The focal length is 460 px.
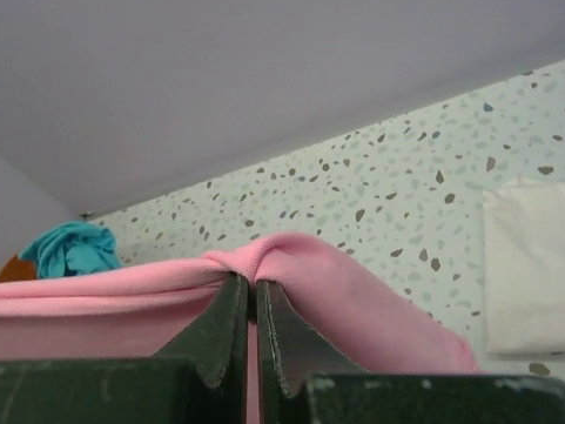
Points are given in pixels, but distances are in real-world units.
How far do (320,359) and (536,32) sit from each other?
840 mm

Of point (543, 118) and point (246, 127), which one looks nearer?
point (543, 118)

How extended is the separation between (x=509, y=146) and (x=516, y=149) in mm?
13

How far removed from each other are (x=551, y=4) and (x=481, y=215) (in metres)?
0.340

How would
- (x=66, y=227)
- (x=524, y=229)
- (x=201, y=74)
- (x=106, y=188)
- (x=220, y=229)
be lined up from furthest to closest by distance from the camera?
1. (x=106, y=188)
2. (x=220, y=229)
3. (x=201, y=74)
4. (x=66, y=227)
5. (x=524, y=229)

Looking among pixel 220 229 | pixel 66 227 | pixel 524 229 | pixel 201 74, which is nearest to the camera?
pixel 524 229

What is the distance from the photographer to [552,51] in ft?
2.537

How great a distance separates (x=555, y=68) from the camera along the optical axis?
0.757m

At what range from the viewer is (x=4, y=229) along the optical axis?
991 mm

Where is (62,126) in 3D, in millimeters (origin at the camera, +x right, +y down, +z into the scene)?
(-455, -178, 935)

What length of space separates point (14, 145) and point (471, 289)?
94.7cm

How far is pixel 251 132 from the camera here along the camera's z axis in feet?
3.078

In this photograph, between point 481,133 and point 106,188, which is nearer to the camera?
point 481,133

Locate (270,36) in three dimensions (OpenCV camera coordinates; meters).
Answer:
(-0.020, -0.287, 0.767)

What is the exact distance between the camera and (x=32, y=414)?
3.0 cm

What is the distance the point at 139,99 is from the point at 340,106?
1.252ft

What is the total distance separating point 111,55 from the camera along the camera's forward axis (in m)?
0.799

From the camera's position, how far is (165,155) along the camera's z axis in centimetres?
99.7

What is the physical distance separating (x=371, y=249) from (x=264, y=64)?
367 mm

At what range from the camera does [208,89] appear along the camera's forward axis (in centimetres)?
85.4

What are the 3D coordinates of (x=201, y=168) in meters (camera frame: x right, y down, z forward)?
(-0.181, -0.096, 1.023)

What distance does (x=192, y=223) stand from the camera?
3.123 ft

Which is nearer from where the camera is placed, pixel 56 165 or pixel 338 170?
pixel 338 170
